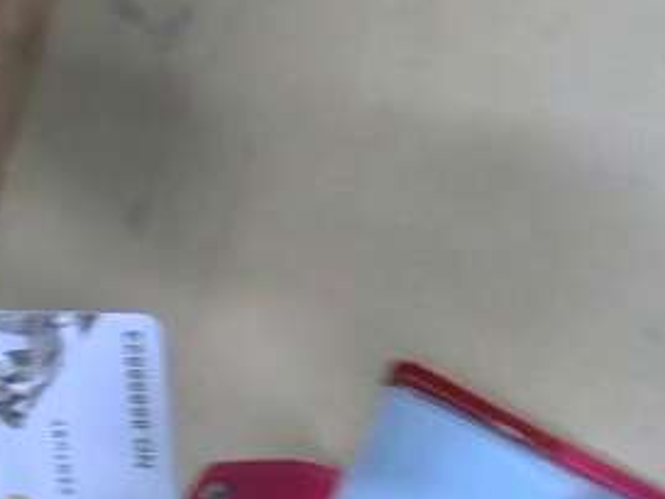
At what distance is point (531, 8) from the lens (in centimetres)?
30.6

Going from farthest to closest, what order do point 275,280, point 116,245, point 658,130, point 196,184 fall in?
point 116,245 > point 196,184 > point 275,280 > point 658,130

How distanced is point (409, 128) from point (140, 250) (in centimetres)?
12.8

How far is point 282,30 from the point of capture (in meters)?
0.368

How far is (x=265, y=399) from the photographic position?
349 millimetres

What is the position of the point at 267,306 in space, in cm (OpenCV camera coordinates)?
(-2.2, 1.9, 35.4)

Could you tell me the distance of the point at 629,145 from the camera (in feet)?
0.919

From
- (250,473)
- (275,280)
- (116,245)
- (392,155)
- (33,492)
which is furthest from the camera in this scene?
(116,245)

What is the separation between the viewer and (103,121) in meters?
0.429

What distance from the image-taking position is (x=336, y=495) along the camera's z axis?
0.295 metres

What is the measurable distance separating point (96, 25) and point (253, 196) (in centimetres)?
12.7

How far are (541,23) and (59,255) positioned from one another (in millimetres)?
227

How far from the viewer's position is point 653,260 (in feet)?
0.889

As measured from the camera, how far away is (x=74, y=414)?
0.184m

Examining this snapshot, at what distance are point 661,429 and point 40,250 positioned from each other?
28.0 cm

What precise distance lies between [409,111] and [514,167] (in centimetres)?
4.2

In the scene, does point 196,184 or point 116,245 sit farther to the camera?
point 116,245

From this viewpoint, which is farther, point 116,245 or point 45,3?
point 45,3

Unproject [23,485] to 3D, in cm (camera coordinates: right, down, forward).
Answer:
(-5.8, 4.4, 19.0)

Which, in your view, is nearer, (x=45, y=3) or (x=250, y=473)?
(x=250, y=473)

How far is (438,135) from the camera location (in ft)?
1.045

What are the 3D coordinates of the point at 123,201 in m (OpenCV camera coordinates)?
(-0.083, -0.018, 0.414)

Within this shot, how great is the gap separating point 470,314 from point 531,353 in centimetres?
2.2
